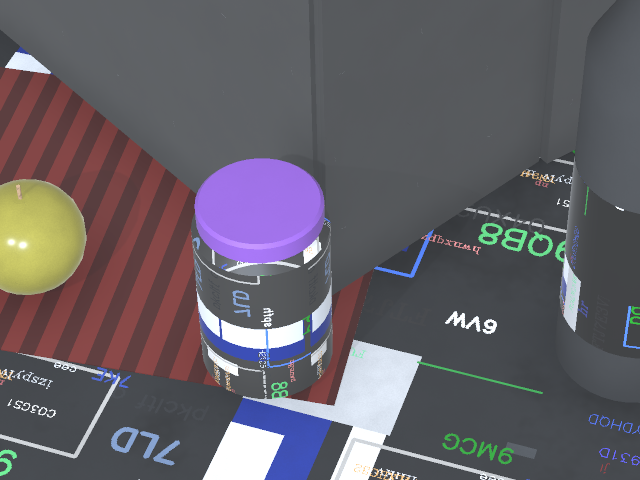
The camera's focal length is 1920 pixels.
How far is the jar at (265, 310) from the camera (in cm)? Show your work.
True size ≈ 14.4 cm
Edges: (255, 159), (272, 398)
Apparent size = √((272 − 255)² + (398 − 159)²) = 240 px
Distance from the camera = focal length × true size / apparent size = 1920 × 14.4 / 240 = 115.2 cm
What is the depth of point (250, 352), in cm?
110.3
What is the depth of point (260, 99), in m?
1.129
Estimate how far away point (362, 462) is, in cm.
110.6
